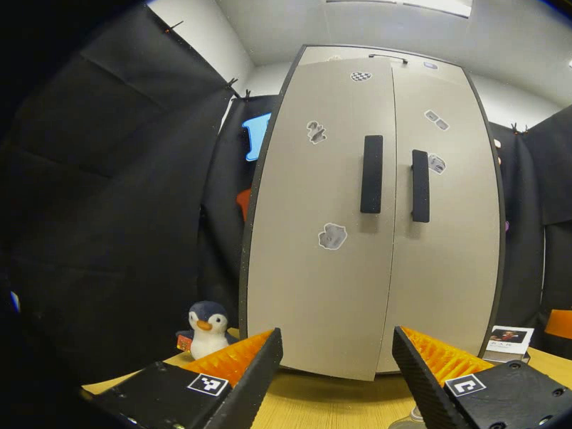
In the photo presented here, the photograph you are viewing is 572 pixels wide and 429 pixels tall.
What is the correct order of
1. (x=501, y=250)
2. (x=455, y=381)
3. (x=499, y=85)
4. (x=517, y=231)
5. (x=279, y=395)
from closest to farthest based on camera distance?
1. (x=455, y=381)
2. (x=501, y=250)
3. (x=279, y=395)
4. (x=517, y=231)
5. (x=499, y=85)

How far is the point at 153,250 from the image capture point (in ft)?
2.44

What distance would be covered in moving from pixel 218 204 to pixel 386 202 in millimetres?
822

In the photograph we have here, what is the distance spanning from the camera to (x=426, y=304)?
0.29m

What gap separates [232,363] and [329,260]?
0.26 meters

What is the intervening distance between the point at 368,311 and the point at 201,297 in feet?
2.98

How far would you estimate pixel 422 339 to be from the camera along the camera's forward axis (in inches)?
3.81

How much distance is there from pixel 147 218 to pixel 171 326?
1.572 feet

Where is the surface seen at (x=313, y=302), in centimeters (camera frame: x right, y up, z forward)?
(3.8, -15.5, 32.7)

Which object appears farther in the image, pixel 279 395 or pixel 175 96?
pixel 175 96

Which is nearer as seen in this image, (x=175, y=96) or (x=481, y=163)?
(x=481, y=163)

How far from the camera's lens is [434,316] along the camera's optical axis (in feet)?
0.94

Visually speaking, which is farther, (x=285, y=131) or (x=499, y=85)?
(x=499, y=85)

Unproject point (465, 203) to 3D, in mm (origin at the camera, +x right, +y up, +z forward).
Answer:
(310, 29, 308)

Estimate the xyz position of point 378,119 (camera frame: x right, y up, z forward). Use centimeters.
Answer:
(15.6, 19.9, 35.4)

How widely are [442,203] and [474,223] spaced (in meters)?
0.08

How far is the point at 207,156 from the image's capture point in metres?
1.01

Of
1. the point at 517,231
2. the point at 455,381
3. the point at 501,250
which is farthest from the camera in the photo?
the point at 517,231

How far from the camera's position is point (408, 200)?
12.86 inches

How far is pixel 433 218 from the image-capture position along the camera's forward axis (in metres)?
0.32

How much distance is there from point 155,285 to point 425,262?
86.9 cm

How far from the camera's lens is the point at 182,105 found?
31.94 inches

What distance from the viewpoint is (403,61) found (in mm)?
414
